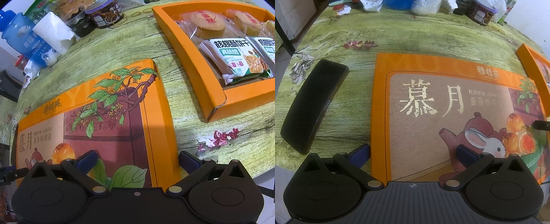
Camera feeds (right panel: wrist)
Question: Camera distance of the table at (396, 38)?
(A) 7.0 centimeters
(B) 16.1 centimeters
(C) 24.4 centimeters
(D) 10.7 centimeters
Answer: C

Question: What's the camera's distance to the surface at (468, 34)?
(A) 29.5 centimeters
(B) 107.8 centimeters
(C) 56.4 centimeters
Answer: A

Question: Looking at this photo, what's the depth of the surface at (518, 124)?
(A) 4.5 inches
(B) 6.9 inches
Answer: B

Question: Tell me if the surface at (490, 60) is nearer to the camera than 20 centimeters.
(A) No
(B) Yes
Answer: A

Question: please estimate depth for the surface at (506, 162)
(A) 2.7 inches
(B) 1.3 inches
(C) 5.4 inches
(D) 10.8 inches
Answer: A

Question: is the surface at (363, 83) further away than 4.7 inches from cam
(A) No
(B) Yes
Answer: B

